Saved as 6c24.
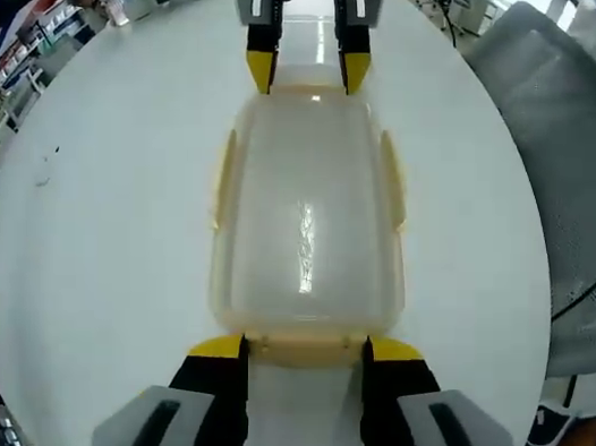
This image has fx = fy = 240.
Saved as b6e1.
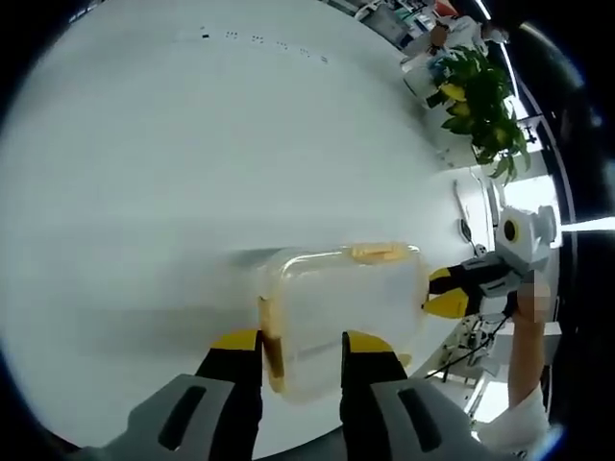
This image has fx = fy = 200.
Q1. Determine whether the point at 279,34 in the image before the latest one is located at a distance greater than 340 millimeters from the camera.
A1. no

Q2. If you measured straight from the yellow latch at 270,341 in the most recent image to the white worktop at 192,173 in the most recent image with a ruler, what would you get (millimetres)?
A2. 142

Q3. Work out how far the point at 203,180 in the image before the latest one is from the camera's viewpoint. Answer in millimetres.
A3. 162

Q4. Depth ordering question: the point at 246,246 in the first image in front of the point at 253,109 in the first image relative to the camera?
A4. yes

